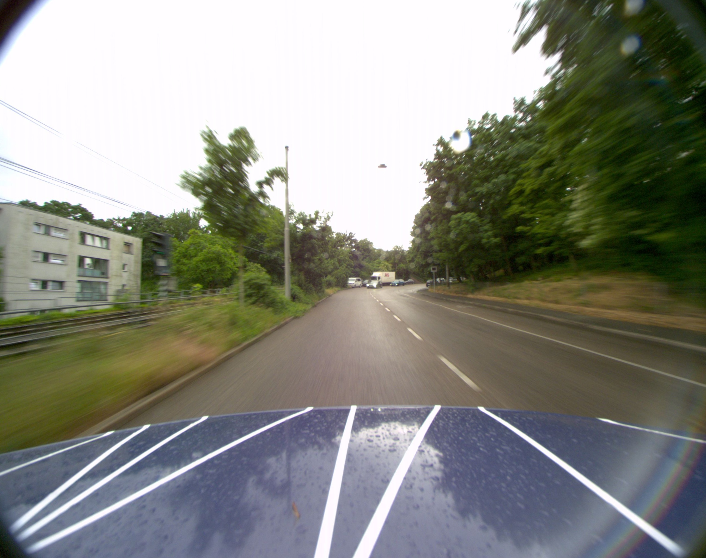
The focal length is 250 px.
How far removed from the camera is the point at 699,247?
5.97m

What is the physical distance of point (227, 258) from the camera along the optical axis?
39709 mm

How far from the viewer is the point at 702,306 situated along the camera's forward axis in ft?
22.0

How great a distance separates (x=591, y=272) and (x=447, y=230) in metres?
9.36

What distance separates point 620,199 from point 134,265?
4592 centimetres

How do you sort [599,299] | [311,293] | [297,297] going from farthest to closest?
[311,293], [297,297], [599,299]

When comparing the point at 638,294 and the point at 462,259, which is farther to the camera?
the point at 462,259

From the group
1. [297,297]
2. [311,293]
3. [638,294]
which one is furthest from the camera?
[311,293]

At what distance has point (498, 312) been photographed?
42.0 feet

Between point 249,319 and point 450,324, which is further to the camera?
point 450,324

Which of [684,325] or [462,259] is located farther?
[462,259]

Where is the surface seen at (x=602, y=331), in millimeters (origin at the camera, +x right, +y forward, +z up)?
(7471, 7481, -1508)

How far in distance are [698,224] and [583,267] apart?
11511 millimetres

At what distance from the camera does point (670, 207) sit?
6.44 m

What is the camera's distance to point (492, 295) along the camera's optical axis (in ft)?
56.8

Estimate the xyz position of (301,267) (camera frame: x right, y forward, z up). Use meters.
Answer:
(-4.04, 18.90, 1.07)

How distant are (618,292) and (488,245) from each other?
769 centimetres

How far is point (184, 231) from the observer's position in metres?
51.2

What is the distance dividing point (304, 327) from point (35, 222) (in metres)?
32.4

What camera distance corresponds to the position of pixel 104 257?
29.7 m

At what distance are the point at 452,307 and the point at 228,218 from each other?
12.7m

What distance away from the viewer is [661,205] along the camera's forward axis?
261 inches

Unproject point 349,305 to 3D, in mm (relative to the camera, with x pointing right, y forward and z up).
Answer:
(-342, 16628, -1560)
